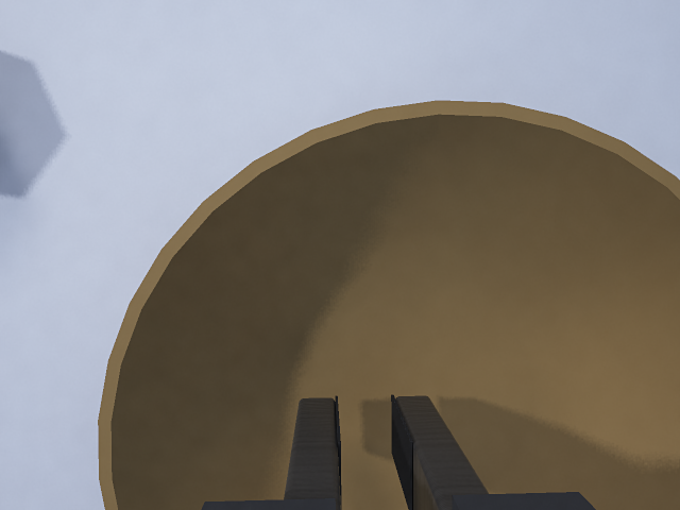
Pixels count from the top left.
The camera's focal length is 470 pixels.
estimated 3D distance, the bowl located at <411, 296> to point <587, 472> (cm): 7.4
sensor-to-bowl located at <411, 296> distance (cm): 13.8
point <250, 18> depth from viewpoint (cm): 13.4
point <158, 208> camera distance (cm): 13.8
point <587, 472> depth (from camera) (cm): 13.9
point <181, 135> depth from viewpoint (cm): 13.6
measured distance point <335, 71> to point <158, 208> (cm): 6.6
